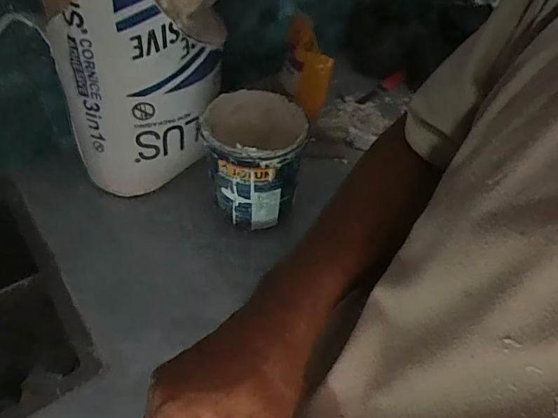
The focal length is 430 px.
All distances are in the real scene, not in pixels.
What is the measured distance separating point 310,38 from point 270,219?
1.453 ft

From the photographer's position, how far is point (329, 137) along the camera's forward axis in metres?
0.821

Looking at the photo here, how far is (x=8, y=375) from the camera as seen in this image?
0.730 metres

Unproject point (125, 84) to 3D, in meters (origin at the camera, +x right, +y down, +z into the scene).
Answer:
(-0.210, -0.170, 0.587)

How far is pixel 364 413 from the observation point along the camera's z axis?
251mm

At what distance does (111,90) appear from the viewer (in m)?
0.592

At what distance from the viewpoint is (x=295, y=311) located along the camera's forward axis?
27.5cm

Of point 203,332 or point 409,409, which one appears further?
point 203,332

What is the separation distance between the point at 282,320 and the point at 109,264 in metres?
0.457

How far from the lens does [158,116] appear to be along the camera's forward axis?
635mm

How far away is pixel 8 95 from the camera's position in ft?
2.292

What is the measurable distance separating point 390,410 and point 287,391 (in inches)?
2.41

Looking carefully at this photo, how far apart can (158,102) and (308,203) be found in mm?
321

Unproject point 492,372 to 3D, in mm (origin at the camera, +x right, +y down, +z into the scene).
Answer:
(89, 68, 179)

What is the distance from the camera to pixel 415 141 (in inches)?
13.22

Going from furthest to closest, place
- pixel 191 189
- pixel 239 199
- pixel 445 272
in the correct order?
pixel 191 189 → pixel 239 199 → pixel 445 272

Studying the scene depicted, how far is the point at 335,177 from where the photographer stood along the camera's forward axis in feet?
2.701

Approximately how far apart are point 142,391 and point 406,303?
1.322ft

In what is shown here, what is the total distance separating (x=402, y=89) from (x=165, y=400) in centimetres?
93.4

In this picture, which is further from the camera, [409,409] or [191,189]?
[191,189]

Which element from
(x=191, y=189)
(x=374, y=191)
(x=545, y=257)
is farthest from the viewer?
(x=191, y=189)

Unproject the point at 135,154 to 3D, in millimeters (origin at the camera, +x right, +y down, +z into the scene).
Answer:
(-224, -85, 671)
